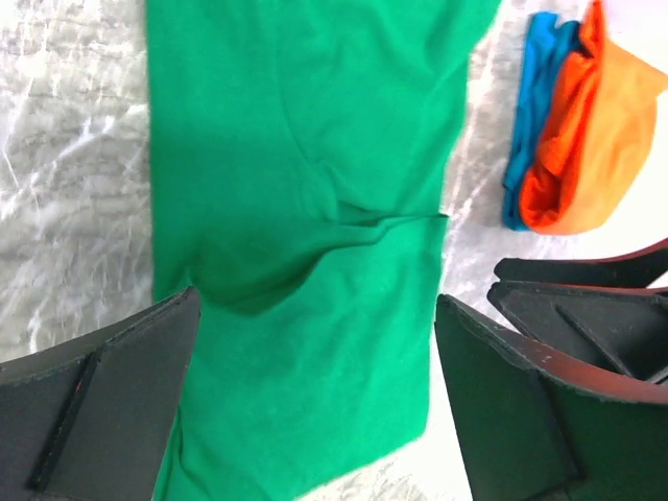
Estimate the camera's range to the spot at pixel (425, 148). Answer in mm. about 302 mm
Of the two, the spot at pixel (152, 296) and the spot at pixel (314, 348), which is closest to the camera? the spot at pixel (152, 296)
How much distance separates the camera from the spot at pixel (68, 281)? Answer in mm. about 174 mm
